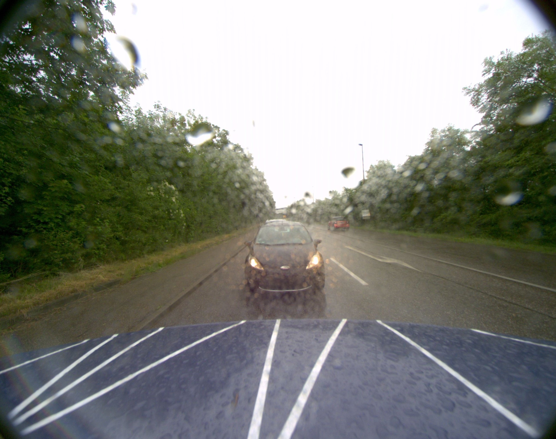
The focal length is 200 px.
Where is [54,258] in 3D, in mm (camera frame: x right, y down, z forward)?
(-5247, 854, 4559)

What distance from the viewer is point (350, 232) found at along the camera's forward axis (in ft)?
62.7

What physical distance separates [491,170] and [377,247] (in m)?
7.72

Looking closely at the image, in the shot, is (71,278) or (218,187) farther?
(218,187)

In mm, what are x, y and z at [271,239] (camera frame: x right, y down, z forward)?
(-219, 551, 5946)

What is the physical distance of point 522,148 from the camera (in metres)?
9.12

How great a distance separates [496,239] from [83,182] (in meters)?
17.1

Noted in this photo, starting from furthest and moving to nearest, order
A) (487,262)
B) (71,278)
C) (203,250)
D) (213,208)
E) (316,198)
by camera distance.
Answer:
(316,198)
(213,208)
(203,250)
(487,262)
(71,278)

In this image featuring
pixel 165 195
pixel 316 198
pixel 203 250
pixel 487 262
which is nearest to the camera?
pixel 487 262

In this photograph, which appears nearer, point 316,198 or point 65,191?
point 65,191

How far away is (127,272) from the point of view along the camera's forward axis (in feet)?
19.8

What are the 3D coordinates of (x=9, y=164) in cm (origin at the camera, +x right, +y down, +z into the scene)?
(-523, -111, 379)

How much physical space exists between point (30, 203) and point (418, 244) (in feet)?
46.9

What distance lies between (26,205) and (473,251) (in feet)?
49.3

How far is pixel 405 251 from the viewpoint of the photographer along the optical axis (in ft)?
28.5

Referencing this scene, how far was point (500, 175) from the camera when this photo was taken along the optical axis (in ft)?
30.2

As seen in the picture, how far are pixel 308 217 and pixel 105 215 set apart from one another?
2311 inches

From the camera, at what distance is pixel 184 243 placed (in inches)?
432

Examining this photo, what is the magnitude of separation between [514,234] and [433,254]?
195 inches

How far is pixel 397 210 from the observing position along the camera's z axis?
20.9 metres

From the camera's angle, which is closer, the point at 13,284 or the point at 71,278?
the point at 13,284

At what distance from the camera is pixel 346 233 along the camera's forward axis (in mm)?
17544

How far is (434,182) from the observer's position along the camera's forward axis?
14760 millimetres
